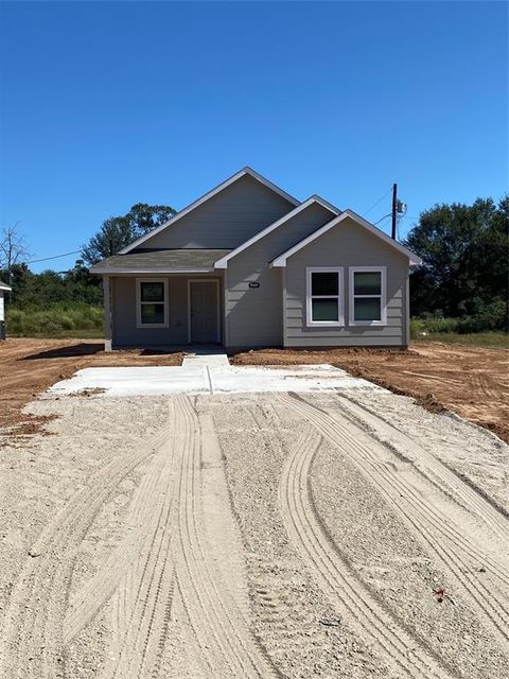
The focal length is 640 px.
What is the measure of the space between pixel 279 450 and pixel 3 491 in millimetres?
2956

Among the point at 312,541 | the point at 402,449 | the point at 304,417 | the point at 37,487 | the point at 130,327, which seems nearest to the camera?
the point at 312,541

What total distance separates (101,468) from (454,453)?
12.5 ft

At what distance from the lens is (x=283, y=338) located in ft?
61.2

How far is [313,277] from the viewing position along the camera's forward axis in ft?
59.9

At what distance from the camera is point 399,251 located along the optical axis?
1834 centimetres

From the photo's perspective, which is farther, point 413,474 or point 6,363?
point 6,363

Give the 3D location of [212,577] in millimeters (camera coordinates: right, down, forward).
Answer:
(-265, 1506, 4023)

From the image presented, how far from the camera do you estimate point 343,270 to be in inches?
719

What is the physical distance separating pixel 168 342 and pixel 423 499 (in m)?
16.4

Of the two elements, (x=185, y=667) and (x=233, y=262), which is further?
(x=233, y=262)

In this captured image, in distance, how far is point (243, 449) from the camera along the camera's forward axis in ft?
24.1

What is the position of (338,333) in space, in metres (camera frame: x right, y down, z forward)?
(2.46, -0.17, 18.53)

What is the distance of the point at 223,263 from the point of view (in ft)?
59.8

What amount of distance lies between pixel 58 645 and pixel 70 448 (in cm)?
425

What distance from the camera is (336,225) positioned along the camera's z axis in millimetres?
17969

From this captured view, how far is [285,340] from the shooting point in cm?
1841

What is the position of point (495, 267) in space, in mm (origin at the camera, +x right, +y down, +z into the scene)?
(18254, -5416, 48125)

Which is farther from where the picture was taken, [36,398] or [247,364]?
[247,364]

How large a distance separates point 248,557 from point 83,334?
3095 cm

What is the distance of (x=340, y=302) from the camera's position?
1841 centimetres

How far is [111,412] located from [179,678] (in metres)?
6.90

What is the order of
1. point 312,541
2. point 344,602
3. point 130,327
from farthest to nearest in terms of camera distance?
point 130,327
point 312,541
point 344,602
